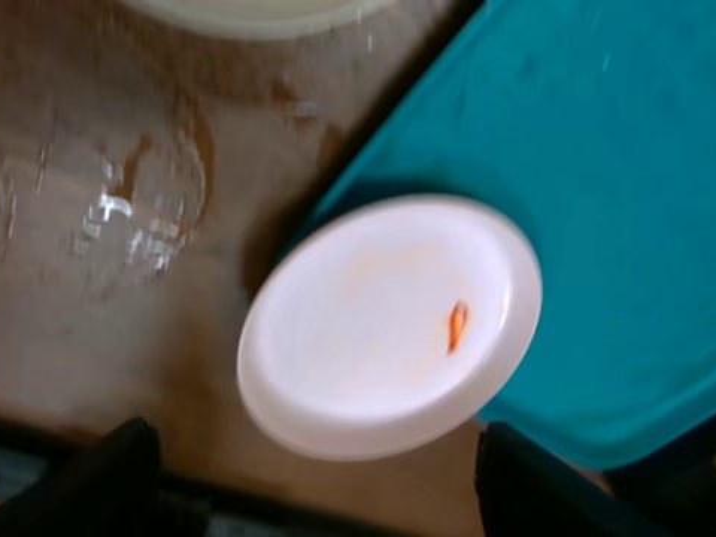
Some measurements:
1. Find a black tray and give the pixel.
No black tray in view, so I can't say.
2. Estimate the true distance between the spot at (536, 418) and the spot at (607, 334). Answer in a sentence.
They're about 3.8 inches apart.
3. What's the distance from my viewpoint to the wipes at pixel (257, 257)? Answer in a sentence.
I can't spot any wipes.
4. How far away does the spot at (624, 254) sit from the point where this was shot? Tell me briefly.
Depth: 12.7 inches.
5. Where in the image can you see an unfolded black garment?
This image doesn't seem to have an unfolded black garment in it.
6. Give a pixel on the tray, and its distance along the optical axis in inches.
(631, 164), 11.1 inches
